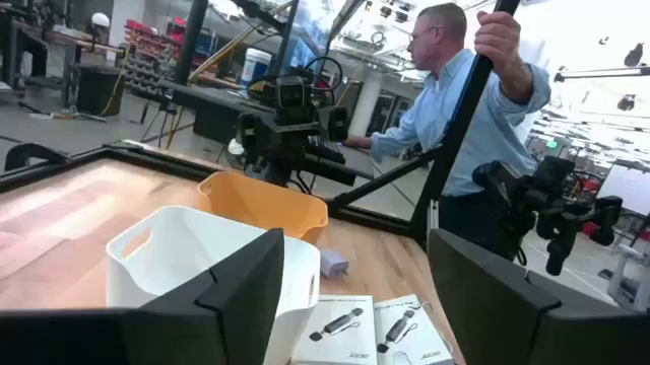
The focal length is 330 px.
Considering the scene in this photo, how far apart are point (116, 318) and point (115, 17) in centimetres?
466.4

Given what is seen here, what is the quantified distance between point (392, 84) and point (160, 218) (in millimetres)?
4015

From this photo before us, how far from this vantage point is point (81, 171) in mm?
595

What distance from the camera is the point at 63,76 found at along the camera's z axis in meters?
3.405

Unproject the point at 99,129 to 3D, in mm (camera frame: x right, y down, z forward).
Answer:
(-2178, -542, 3099)

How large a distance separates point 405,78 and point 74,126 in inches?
139.10

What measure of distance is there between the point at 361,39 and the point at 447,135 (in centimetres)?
353.7

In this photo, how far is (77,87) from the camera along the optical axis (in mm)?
3369

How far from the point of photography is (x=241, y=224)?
16.12 inches

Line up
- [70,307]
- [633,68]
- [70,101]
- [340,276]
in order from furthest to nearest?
[70,101] > [633,68] > [340,276] > [70,307]

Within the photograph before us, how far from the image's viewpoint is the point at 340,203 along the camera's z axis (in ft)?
2.592

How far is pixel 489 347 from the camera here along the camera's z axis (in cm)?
7.3

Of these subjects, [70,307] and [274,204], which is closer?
[70,307]

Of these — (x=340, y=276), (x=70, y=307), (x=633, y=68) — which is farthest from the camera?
(x=633, y=68)

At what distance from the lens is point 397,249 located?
2.264 ft

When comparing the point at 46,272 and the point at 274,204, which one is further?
the point at 274,204

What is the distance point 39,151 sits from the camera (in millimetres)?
549

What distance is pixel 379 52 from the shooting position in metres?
3.933

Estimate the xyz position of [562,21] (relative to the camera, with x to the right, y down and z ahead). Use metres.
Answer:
(2.250, -1.582, 3.125)

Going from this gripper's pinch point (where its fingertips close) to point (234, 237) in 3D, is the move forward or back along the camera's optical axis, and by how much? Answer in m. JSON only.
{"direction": "forward", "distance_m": 0.305}

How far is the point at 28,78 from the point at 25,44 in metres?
0.331

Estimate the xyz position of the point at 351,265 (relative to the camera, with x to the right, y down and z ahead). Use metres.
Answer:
(0.042, 0.139, 0.580)

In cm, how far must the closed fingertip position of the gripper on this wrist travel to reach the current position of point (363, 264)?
49.8

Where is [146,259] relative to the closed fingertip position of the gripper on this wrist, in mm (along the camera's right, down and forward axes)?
(-217, 64, 264)

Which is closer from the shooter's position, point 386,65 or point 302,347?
point 302,347

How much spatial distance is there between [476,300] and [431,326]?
1.121 ft

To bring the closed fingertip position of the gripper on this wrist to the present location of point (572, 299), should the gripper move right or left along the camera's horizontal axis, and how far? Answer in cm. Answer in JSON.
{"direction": "right", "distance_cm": 3.6}
